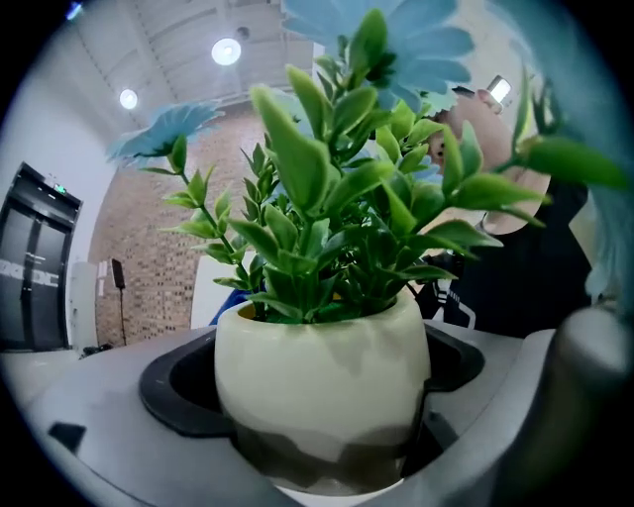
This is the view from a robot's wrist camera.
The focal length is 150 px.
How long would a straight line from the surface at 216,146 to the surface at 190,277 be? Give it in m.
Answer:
~2.25 metres.
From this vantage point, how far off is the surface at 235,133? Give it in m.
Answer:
~2.08 metres.
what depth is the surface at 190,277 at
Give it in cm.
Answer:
~144 centimetres.
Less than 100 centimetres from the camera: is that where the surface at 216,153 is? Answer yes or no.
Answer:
No.
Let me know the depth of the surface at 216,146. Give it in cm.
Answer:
~198 centimetres.
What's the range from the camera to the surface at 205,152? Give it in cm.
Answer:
~192 centimetres.
